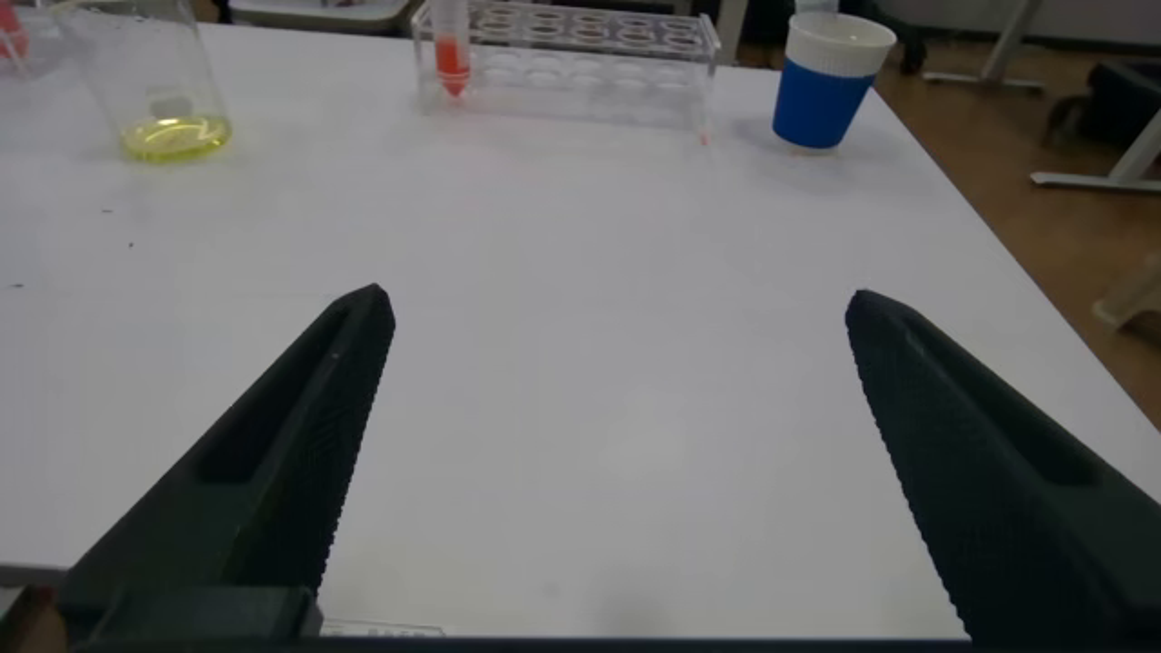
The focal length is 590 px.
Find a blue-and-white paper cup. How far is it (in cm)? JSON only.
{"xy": [840, 44], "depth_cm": 41.4}
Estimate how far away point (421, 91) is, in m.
0.497
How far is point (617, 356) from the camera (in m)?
0.310
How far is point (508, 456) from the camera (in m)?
0.263
